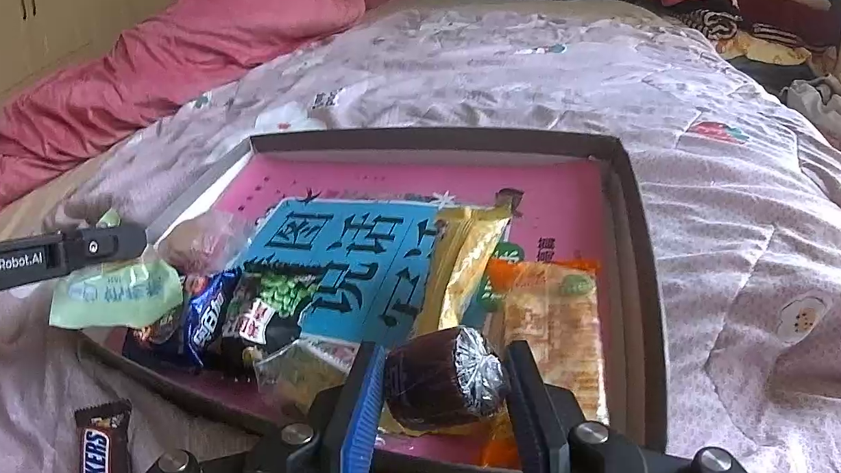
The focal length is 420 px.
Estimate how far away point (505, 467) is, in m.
0.121
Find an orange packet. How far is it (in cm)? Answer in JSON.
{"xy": [554, 332], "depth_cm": 15.4}
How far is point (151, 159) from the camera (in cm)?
39.6
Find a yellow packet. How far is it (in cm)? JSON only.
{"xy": [467, 258], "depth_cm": 18.1}
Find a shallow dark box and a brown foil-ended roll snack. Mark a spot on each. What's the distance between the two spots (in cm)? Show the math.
Shallow dark box: pixel (646, 285), depth ≈ 17.0 cm
Brown foil-ended roll snack: pixel (445, 378), depth ≈ 10.4 cm
Offset across the image ≈ 9.0 cm
Depth offset = 17.0 − 10.4 = 6.6 cm
Distance = √(offset across the image² + depth offset²) = √(9.0² + 6.6²) = 11.2 cm
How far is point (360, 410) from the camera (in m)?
0.086
